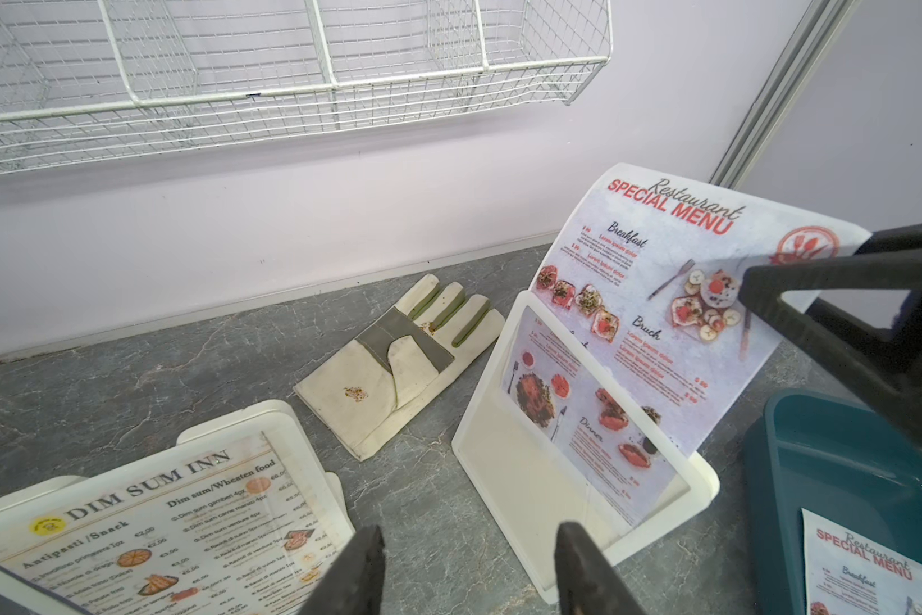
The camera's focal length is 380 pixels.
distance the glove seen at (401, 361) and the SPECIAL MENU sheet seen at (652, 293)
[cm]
Straight line: 33.5 centimetres.
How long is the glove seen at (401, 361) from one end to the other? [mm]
246 millimetres or so.
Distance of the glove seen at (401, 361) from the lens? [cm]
48.4 centimetres or so.
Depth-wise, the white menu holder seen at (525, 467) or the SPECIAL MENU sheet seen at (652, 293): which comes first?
Should be the SPECIAL MENU sheet.
